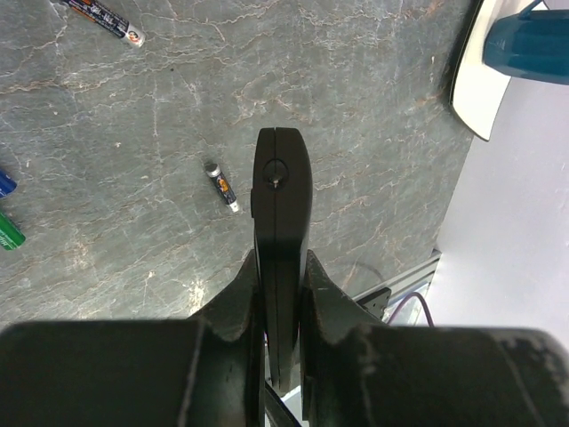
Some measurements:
What's the depth to the surface at (470, 278) (centimetres)? Roughly is fine. Tell me briefly.
Estimated at 68 cm.
What's the depth of the surface at (111, 118) in this frame (centimetres)? Roughly is fine. Tell me briefly.
The surface at (111, 118) sits about 19 cm away.
need distance the surface at (470, 278) to the surface at (111, 118)
Give it in centimetres. Roughly is fine. Tell me briefly.
It comes to 69 cm.
For this image, determine the depth of the surface at (48, 203). Give it in centimetres. Roughly is fine. Tell me briefly.
About 19 cm.
